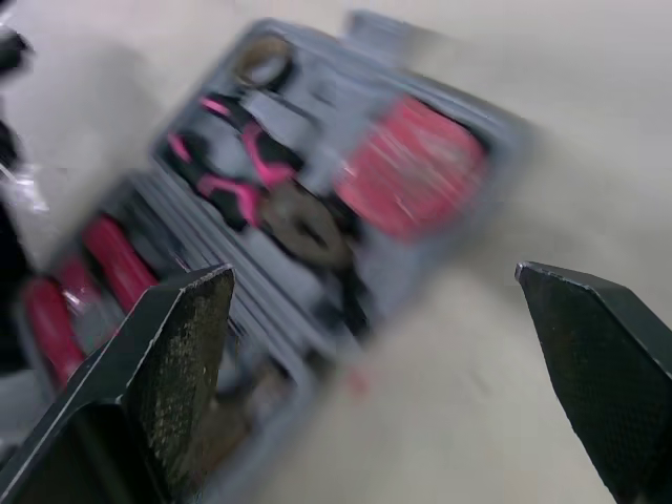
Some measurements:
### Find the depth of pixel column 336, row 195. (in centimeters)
18.9

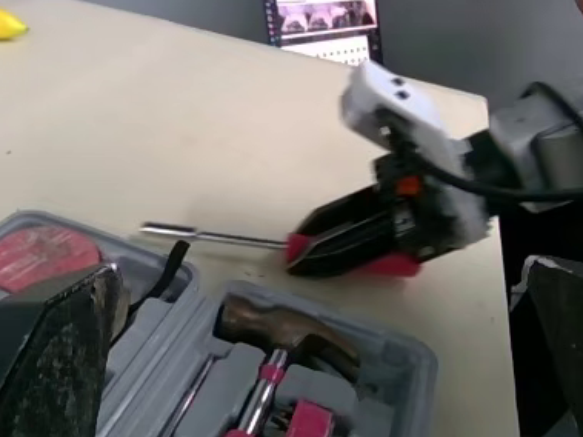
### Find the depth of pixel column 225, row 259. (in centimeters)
36.1

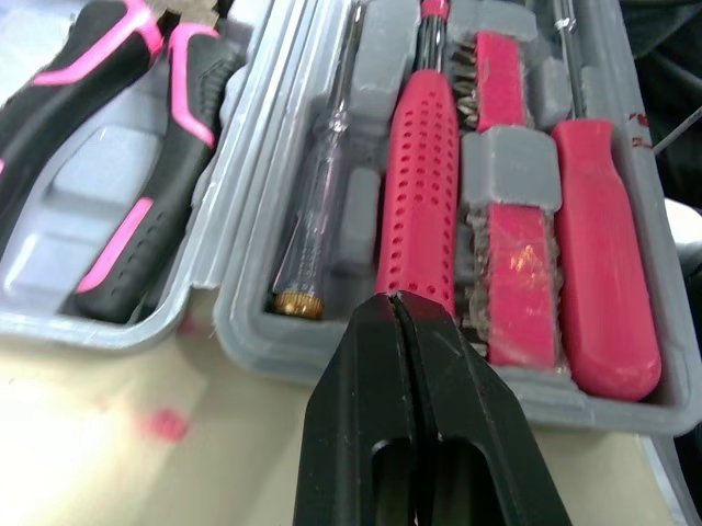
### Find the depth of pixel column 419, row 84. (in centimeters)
13.9

